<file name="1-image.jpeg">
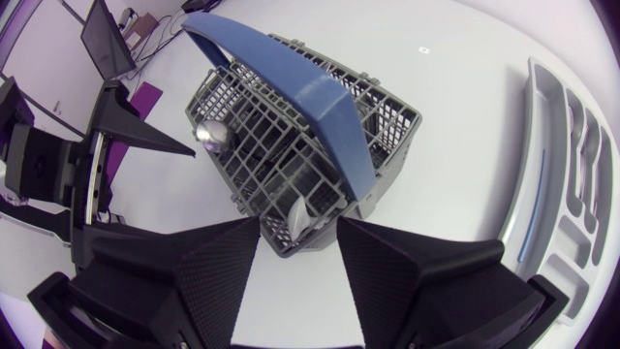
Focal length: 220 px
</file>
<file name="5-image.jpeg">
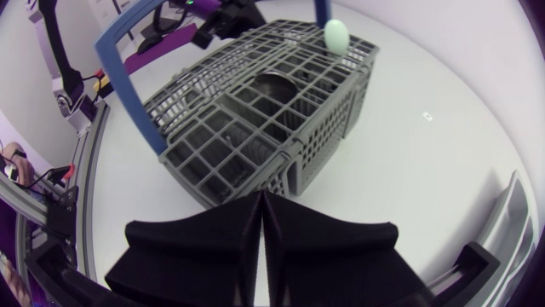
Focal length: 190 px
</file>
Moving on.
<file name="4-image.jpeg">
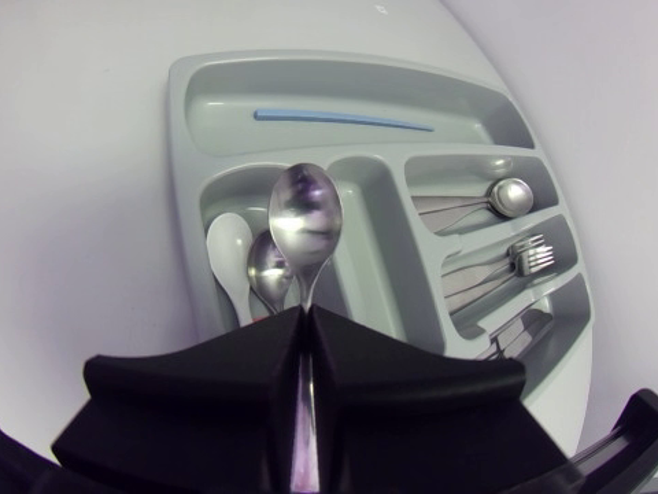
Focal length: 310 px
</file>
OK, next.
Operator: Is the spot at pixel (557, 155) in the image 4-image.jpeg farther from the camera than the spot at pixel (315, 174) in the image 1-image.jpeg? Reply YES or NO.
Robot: YES.
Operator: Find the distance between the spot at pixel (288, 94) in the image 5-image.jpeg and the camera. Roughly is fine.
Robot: 15 cm.
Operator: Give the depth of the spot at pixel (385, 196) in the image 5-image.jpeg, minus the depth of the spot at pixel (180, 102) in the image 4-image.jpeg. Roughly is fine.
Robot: 5 cm.
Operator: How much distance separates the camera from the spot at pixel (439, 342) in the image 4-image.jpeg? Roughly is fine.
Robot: 16 cm.
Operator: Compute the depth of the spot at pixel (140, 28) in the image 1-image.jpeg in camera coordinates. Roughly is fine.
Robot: 134 cm.
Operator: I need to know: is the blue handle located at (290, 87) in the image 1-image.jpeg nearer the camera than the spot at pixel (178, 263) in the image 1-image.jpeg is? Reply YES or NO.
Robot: NO.
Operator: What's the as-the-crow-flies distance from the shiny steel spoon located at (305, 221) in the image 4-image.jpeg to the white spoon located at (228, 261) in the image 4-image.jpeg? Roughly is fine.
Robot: 6 cm.
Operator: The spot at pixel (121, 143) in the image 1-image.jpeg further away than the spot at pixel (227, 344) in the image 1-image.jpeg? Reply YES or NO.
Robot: YES.
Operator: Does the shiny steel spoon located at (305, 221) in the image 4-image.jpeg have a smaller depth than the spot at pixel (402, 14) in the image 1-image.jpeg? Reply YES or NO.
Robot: YES.
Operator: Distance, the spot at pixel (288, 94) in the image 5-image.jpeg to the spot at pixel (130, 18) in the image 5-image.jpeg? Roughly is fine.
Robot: 15 cm.
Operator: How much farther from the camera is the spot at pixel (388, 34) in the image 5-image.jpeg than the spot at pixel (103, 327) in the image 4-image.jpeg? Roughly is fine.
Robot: 29 cm.
